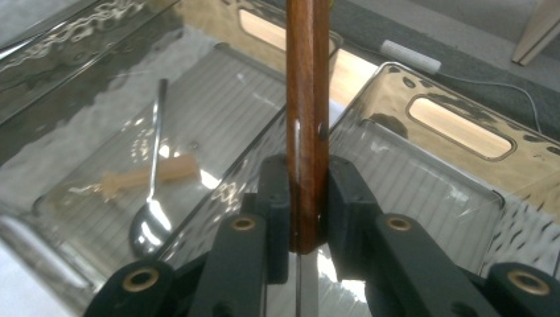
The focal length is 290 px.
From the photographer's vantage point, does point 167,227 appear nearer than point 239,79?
Yes

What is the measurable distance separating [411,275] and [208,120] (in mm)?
264

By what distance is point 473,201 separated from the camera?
25.7cm

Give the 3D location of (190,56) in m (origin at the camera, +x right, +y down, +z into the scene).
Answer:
(-0.098, -0.113, 0.315)

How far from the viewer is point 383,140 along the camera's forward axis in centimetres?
28.6

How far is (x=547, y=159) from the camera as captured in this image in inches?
8.29

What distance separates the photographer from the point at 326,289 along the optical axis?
0.220m

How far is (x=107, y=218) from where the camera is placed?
0.241m

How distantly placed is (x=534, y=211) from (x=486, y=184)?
5.2cm

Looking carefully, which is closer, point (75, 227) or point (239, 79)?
point (75, 227)

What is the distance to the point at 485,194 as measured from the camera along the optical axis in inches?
10.22

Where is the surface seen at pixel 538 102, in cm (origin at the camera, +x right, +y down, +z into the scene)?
(109.0, -23.8, 120.2)

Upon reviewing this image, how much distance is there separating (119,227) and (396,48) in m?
1.387

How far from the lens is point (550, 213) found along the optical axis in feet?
0.641

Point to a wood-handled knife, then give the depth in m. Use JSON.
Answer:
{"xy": [305, 99], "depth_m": 0.085}

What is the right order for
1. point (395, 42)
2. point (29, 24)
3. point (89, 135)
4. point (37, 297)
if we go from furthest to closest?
point (395, 42), point (29, 24), point (89, 135), point (37, 297)

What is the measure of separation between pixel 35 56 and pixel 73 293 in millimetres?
244

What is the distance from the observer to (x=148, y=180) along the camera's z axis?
0.245 m
